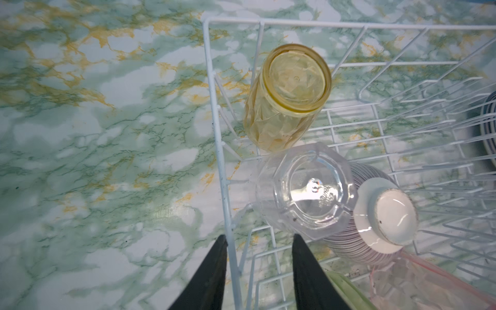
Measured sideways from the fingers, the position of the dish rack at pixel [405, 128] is 26.0 centimetres to the right.
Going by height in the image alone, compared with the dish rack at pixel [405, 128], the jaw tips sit lower.
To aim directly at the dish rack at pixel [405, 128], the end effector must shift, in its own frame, down.
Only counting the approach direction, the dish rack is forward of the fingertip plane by 21.8 centimetres.
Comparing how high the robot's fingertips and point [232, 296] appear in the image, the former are higher.
